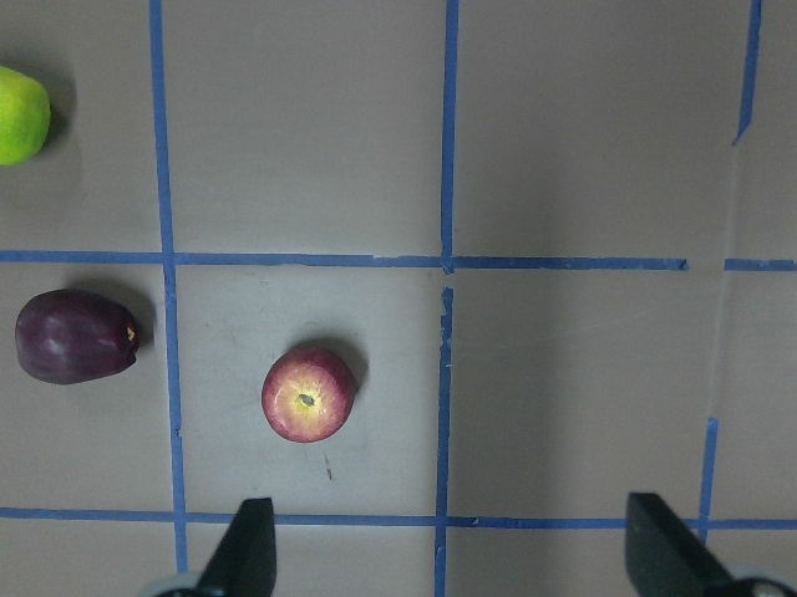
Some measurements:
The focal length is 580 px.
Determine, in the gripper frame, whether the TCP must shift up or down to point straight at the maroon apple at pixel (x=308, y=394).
Down.
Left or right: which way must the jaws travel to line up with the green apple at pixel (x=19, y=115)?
Left.
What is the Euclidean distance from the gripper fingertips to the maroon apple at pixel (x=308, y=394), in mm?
306 mm.
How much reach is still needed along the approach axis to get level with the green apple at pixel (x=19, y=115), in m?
0.281 m.
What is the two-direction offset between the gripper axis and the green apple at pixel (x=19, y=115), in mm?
Left by 296 mm, up by 164 mm.
